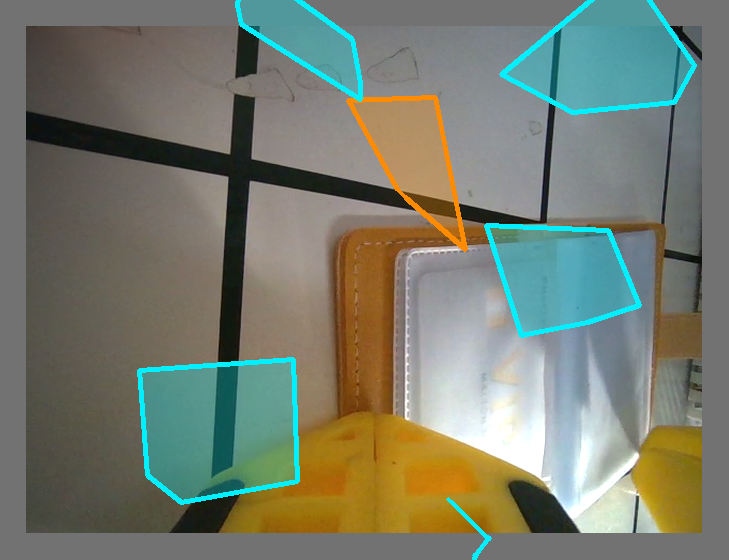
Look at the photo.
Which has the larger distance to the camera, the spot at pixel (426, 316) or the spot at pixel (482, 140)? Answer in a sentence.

Comparing the spot at pixel (482, 140) and the spot at pixel (426, 316), the more distant object is the spot at pixel (482, 140).

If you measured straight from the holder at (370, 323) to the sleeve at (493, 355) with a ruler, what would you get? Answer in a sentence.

The segment joining the holder at (370, 323) and the sleeve at (493, 355) has a length of 3.8cm.

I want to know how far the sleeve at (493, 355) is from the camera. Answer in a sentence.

The distance between the camera and the sleeve at (493, 355) comes out to 10.9cm.

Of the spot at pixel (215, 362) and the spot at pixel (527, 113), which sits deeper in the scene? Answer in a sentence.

Of the spot at pixel (215, 362) and the spot at pixel (527, 113), the more remote from the camera is the spot at pixel (527, 113).

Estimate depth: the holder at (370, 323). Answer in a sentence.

The camera is separated from the holder at (370, 323) by 9.1cm.

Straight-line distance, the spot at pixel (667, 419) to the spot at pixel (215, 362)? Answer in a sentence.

A straight line from the spot at pixel (667, 419) to the spot at pixel (215, 362) would be 23.4cm long.

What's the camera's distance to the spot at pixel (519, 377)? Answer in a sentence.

Relative to the camera, the spot at pixel (519, 377) sits at a depth of 11.7cm.

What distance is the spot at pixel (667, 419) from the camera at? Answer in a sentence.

The photo places the spot at pixel (667, 419) at a depth of 21.3cm.

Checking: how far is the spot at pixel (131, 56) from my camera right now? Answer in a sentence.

The photo places the spot at pixel (131, 56) at a depth of 6.5cm.

